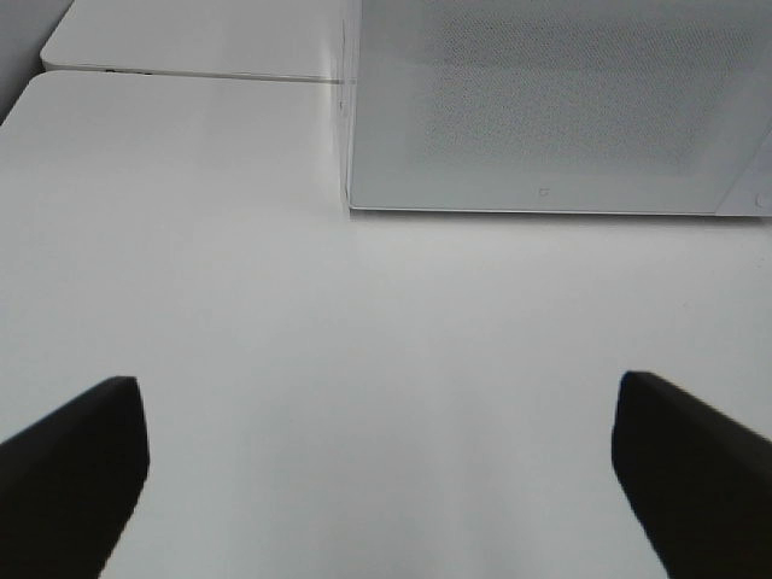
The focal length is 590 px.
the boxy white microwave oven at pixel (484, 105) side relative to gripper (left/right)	right
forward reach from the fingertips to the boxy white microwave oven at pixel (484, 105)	352 millimeters
